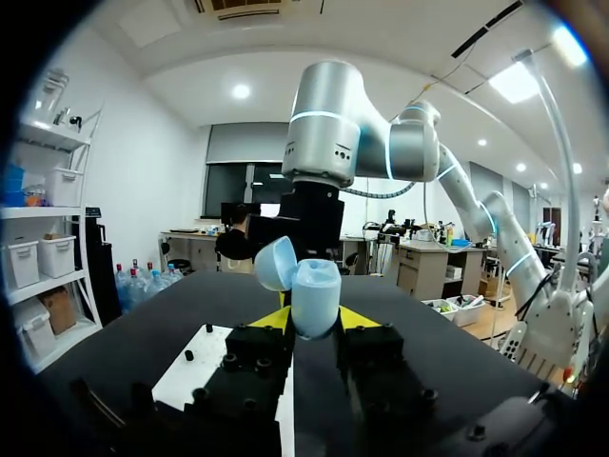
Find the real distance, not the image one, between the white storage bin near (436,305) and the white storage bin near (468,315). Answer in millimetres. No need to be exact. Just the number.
347

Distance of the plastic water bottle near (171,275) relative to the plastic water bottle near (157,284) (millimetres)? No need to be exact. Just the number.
209

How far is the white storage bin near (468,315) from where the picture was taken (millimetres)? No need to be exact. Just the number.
1252

